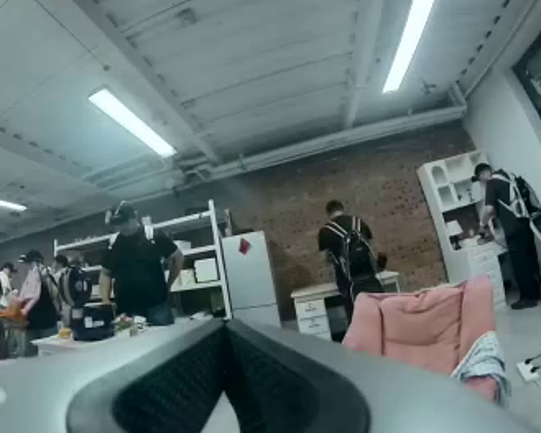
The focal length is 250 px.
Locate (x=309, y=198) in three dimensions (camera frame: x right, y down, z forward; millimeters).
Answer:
(553, -249, 3456)

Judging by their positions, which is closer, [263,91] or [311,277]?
[263,91]

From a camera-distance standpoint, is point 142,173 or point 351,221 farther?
point 142,173

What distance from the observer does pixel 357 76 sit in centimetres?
229.7

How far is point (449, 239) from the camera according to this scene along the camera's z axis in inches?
112.16

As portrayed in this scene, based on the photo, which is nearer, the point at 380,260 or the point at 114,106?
the point at 114,106

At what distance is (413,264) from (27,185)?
6005mm

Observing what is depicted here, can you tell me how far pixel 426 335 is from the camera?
94.9 centimetres

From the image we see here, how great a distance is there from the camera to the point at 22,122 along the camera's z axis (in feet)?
5.685

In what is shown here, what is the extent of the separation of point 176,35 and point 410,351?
97.01 inches

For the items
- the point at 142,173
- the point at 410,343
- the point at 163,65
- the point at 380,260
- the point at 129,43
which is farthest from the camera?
the point at 142,173

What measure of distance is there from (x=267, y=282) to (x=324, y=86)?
231.6 cm

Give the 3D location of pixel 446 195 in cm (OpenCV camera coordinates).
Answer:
(225.9, -23.7, 289.9)

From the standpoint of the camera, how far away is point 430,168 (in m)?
2.952

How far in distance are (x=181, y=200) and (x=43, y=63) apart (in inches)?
106.37

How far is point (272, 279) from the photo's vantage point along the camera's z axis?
2764 mm

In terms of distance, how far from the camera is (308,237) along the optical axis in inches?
132.98

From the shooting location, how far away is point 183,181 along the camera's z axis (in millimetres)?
3590

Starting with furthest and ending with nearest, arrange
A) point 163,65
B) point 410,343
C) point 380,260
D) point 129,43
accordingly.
point 380,260 → point 163,65 → point 129,43 → point 410,343

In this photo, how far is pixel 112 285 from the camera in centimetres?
167.1

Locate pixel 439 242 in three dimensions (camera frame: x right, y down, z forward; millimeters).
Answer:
(2265, 373, 3066)

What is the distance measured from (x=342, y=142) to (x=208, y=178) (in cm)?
199.4

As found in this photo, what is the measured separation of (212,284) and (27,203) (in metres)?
4.049
